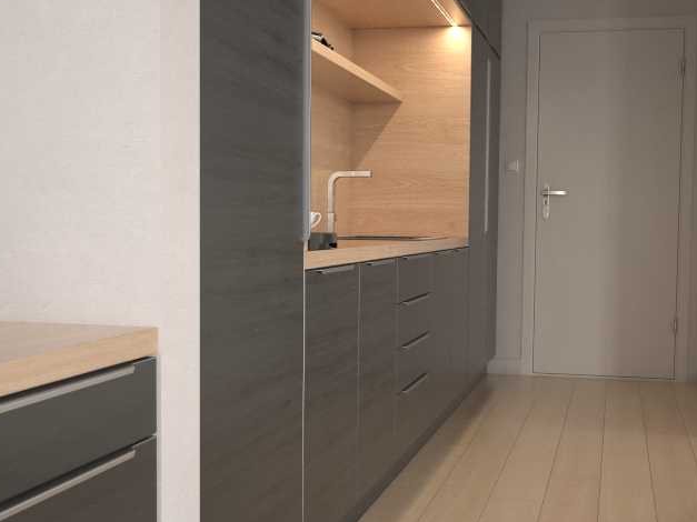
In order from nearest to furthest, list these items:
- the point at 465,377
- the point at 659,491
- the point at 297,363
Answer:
the point at 297,363 < the point at 659,491 < the point at 465,377

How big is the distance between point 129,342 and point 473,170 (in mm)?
3592

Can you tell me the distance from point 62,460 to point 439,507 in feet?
6.71

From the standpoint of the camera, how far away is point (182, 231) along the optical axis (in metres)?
1.65

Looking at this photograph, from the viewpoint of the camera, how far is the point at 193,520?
5.62 feet

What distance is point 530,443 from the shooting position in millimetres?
4093

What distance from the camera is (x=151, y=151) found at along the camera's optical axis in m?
1.57

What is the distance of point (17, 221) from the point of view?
1.64 meters

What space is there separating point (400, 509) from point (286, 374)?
45.0 inches

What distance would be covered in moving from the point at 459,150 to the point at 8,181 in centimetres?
337

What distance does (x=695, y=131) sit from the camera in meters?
5.67

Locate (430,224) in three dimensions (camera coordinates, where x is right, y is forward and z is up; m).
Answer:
(0.41, 4.85, 0.18)

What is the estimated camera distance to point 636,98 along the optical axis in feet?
18.9

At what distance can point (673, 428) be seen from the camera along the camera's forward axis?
442cm

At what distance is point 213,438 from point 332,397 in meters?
0.78

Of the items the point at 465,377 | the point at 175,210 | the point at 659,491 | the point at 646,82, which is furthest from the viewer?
the point at 646,82

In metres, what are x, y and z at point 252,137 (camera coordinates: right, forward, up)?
(-0.19, 1.96, 0.24)

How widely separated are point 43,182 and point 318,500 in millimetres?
1172

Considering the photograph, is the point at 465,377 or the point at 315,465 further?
the point at 465,377

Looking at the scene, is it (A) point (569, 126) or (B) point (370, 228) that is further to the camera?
(A) point (569, 126)

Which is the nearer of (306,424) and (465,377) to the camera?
(306,424)

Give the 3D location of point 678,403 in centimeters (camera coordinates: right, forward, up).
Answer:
(171, 503, -74)

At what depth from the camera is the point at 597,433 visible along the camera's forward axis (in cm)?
429
